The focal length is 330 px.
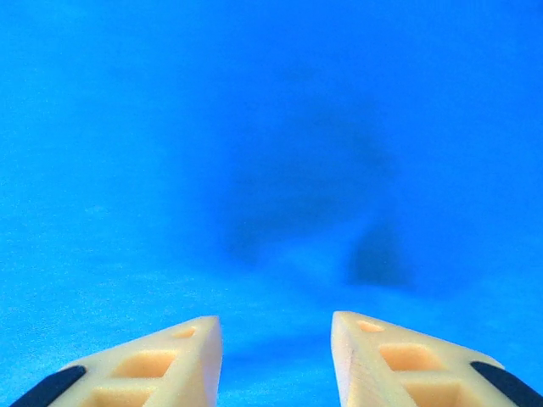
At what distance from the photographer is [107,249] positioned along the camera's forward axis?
11.6 cm

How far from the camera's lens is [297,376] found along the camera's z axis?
0.400 feet

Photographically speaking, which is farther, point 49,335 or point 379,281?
point 49,335

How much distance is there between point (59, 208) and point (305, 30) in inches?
3.86

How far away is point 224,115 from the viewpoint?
9.6 centimetres

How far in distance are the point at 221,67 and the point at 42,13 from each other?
5.4cm

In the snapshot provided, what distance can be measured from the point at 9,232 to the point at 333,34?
5.04 inches

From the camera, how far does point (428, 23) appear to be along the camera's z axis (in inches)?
3.25

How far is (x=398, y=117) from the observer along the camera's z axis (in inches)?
3.54

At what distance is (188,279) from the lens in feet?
0.38

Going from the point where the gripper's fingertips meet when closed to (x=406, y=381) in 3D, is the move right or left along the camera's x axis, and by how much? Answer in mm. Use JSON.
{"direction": "right", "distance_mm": 23}

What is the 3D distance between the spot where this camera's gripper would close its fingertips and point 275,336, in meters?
0.03

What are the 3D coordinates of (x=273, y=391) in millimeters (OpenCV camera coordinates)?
(0, 72, 126)

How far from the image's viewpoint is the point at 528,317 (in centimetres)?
10.3

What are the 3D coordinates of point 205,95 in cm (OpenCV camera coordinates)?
(-1.9, -3.1, 9.5)

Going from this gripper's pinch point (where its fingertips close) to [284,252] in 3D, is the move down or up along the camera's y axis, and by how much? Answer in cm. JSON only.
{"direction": "up", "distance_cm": 2.0}

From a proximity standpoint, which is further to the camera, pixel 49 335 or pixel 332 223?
pixel 49 335

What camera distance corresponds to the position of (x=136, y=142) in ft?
0.34

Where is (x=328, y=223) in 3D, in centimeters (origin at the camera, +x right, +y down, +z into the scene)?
(1.7, 0.6, 10.2)

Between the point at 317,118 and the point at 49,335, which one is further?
the point at 49,335

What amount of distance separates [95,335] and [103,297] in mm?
19

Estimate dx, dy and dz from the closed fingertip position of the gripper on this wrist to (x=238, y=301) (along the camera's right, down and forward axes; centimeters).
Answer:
(-1.3, -0.2, 2.2)

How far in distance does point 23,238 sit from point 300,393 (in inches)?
4.61

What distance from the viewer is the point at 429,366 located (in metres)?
0.07

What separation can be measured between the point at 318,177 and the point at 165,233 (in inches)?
2.13
